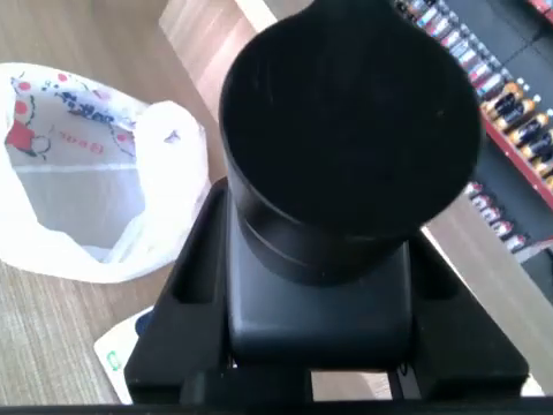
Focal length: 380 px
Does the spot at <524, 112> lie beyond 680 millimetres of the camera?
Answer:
yep
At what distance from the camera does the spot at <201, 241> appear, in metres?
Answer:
Maybe 0.098 metres.
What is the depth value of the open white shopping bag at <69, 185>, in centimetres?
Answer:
The depth is 43.2 centimetres.
